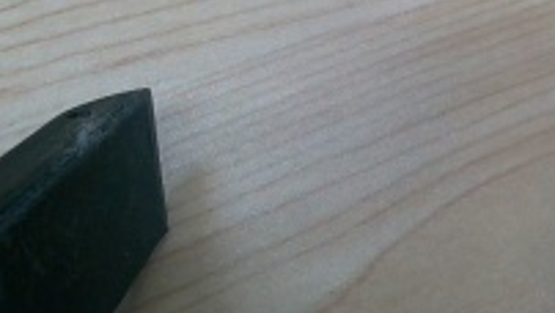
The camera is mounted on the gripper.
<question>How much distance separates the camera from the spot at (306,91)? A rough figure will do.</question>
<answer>about 11 centimeters</answer>
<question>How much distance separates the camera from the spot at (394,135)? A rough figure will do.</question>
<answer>about 10 centimeters</answer>
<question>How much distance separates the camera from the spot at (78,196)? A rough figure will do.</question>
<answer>about 8 centimeters</answer>
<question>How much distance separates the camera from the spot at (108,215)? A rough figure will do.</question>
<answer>about 8 centimeters</answer>
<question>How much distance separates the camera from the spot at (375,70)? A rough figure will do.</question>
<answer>about 11 centimeters</answer>
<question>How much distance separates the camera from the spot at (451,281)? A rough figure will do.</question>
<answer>about 9 centimeters</answer>
